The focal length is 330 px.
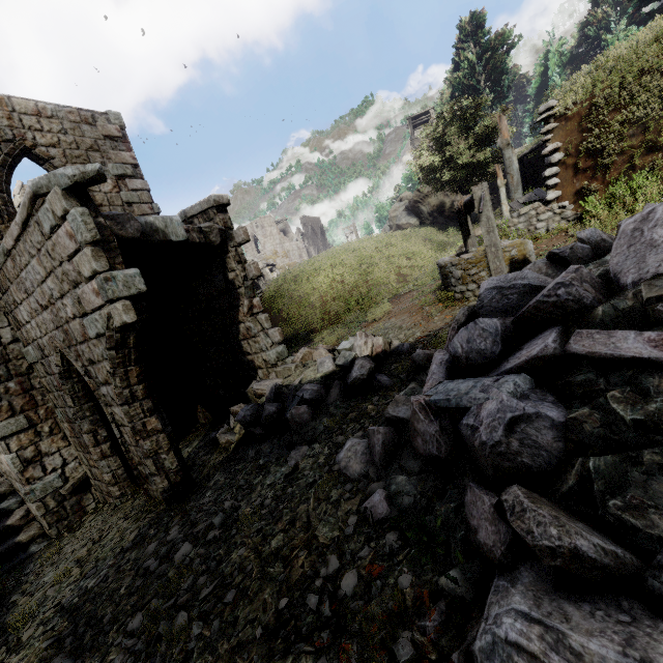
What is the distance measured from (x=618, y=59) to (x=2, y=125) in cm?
1487

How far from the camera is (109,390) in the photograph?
5879mm

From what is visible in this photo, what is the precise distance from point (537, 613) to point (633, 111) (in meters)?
9.91

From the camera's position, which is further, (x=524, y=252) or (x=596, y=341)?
(x=524, y=252)

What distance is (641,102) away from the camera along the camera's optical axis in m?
7.00

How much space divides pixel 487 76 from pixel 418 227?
24.7 m

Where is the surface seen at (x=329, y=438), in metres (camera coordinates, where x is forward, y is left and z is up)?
(4.92, 0.02, -1.59)

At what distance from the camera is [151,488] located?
20.7 feet

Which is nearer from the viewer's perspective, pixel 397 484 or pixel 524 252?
pixel 397 484

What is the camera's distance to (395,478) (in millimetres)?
3447

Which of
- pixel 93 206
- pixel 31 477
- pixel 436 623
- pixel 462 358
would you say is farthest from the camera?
pixel 31 477

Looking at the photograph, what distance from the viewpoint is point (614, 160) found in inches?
292

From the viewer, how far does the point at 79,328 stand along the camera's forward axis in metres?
5.73

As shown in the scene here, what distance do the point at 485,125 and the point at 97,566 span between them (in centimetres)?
2395

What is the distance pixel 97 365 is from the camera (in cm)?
580

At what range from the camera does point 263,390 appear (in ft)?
23.4

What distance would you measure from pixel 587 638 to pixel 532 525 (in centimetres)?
50

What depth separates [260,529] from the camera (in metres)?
3.92

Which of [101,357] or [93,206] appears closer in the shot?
[93,206]

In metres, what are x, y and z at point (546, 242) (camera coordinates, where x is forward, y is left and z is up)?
(8.02, -5.20, 2.14)

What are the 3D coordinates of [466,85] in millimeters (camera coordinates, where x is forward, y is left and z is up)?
(35344, -14414, 26232)

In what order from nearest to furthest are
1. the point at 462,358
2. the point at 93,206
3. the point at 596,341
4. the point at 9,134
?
the point at 596,341
the point at 462,358
the point at 93,206
the point at 9,134

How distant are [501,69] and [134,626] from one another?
47607 mm
